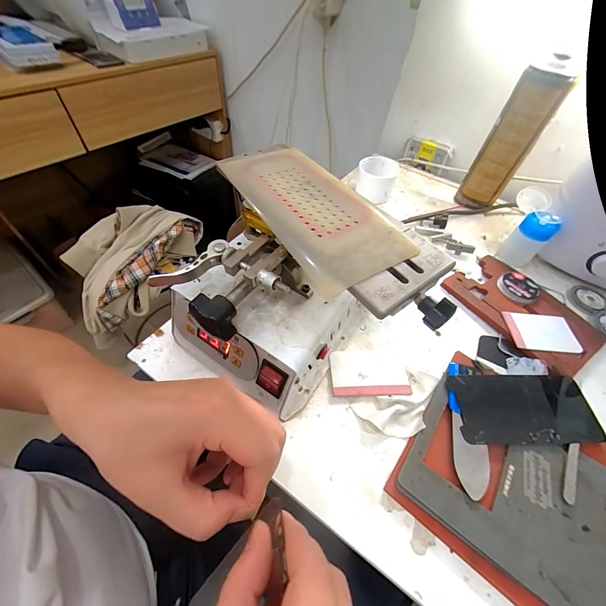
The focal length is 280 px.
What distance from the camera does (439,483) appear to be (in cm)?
23.4

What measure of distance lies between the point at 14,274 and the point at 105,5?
896mm

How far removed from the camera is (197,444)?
16.1cm

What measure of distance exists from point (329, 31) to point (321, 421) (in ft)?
2.636

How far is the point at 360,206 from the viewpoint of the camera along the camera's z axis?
216 mm

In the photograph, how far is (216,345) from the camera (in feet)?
0.844

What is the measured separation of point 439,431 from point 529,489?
0.078 m

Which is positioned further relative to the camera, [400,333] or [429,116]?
[429,116]

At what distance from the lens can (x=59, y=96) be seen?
0.670 metres

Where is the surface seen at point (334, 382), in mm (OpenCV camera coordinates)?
(32, 82, 290)

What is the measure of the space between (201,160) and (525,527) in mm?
1300

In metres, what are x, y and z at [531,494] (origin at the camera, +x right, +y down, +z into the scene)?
(0.189, 0.159, 0.233)

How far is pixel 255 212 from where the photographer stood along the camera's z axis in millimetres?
224

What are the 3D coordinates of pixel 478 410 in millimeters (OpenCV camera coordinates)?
(169, 103, 270)

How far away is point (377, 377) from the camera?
294 mm

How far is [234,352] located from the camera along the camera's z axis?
9.65 inches

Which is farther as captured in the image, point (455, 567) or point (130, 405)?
point (455, 567)

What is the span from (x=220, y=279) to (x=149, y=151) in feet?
3.965

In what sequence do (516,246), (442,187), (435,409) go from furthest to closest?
1. (442,187)
2. (516,246)
3. (435,409)

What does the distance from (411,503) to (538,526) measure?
9.7cm

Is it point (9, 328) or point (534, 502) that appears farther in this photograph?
point (9, 328)

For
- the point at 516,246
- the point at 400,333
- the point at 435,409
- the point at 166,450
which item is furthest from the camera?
the point at 516,246

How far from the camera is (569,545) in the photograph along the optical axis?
0.701 feet
